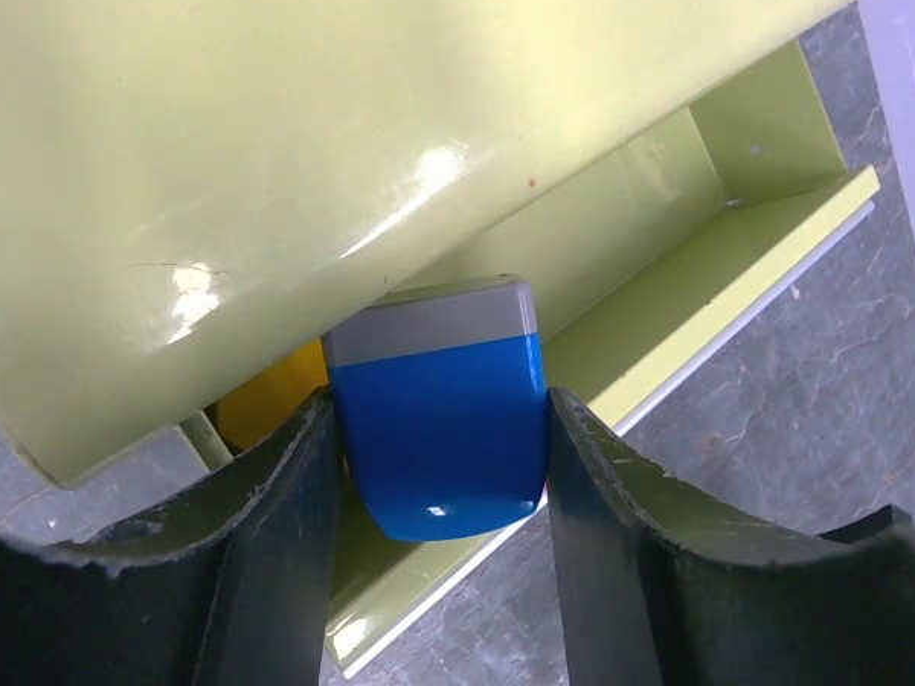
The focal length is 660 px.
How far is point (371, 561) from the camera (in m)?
0.150
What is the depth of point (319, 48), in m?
0.098
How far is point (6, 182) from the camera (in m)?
0.079
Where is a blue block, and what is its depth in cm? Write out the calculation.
Pixel: (438, 384)
Edge pixels: (423, 291), (462, 535)
Size in the image = √((462 − 423)² + (535 − 291)²) = 247 px
Physical size ≈ 5.2 cm
Depth = focal length × physical size / size in the image = 660 × 5.2 / 247 = 13.9 cm
